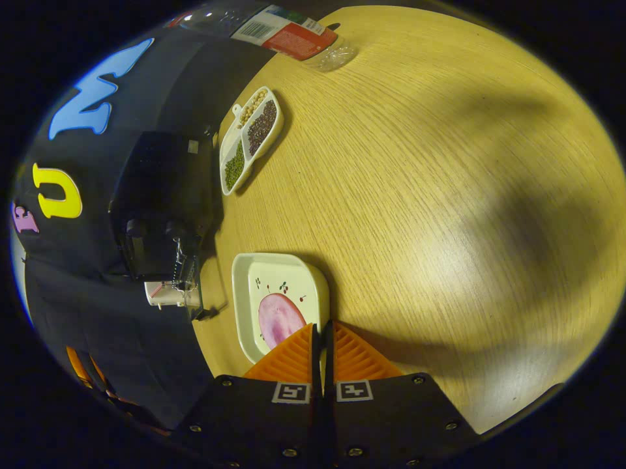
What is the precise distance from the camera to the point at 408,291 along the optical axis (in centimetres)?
10.6

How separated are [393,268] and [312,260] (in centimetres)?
7.0

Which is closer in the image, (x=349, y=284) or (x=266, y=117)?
(x=349, y=284)

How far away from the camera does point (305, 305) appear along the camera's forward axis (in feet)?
0.51

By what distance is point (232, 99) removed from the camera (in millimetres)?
364

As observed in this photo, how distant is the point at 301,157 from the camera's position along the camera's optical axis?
0.588ft

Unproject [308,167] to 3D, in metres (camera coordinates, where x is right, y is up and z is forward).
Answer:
(-0.004, 0.066, 0.172)

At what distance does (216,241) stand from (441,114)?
38.0 cm

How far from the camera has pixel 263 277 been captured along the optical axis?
0.21 metres

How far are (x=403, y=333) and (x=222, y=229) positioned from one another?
0.32m

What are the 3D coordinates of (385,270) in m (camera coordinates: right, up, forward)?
(0.043, -0.024, 0.118)

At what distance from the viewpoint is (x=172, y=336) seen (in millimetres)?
963

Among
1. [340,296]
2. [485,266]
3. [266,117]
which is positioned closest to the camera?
[485,266]

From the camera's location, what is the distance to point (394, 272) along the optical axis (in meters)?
0.11

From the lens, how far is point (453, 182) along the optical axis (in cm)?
8.9

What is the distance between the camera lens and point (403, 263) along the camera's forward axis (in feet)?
0.36

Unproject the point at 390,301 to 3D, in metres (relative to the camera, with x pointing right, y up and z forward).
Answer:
(0.047, -0.046, 0.114)

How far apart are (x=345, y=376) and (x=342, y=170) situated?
0.478 feet

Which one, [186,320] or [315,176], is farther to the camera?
[186,320]

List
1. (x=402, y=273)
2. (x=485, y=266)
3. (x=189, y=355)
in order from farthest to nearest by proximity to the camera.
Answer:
(x=189, y=355) > (x=402, y=273) > (x=485, y=266)

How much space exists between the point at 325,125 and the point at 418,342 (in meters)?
0.20

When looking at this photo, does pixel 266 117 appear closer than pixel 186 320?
Yes
